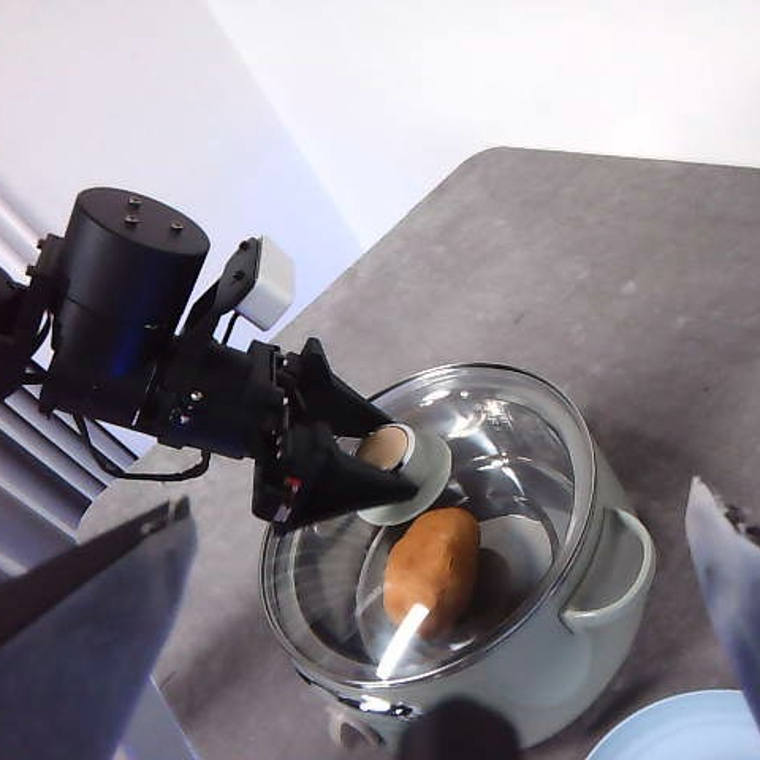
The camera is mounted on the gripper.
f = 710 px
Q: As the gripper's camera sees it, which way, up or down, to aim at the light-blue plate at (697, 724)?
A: Down
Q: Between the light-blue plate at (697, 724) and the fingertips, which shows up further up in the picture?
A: The fingertips
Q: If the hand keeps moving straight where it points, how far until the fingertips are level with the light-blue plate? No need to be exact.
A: 205 millimeters
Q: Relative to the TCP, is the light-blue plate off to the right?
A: Yep
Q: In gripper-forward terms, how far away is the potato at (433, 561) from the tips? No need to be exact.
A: 283 millimeters
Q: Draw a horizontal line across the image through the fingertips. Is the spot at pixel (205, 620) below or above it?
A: Below
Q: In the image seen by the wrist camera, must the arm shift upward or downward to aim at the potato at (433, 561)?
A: Down
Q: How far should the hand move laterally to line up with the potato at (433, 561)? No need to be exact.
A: Left: 9 millimeters
